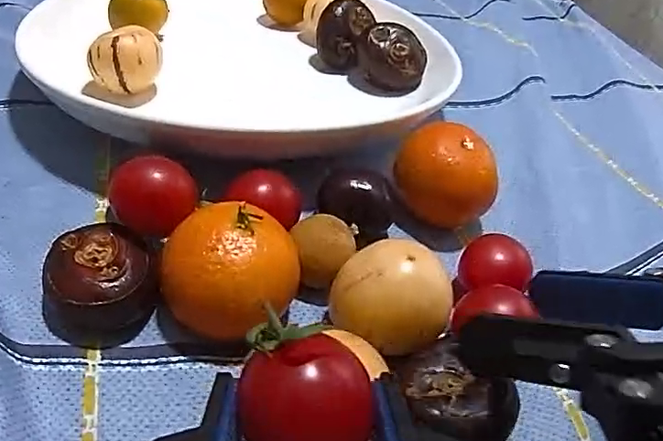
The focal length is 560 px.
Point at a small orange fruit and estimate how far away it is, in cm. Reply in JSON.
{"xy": [227, 263], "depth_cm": 16.9}
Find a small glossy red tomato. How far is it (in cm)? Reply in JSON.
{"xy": [151, 192], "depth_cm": 18.3}
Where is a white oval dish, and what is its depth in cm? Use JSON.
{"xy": [237, 89], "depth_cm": 30.4}
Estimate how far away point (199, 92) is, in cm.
29.5
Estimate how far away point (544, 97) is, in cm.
34.8
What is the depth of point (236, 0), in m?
0.393
